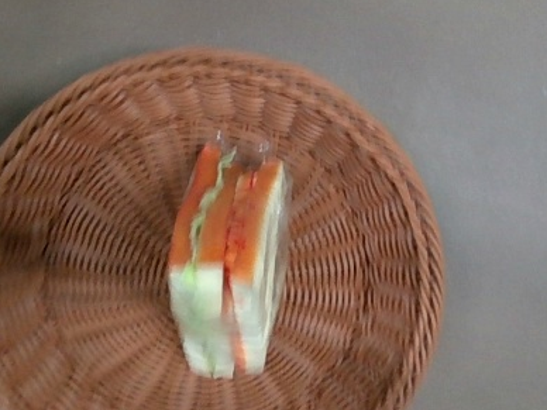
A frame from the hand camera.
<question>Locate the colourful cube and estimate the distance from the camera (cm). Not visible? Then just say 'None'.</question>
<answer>None</answer>
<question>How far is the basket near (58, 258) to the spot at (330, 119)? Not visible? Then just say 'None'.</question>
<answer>19.4cm</answer>
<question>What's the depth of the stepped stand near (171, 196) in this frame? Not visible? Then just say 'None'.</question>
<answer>None</answer>
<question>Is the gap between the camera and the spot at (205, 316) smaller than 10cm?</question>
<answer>No</answer>
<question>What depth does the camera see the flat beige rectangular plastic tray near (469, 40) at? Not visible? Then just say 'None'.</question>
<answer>None</answer>
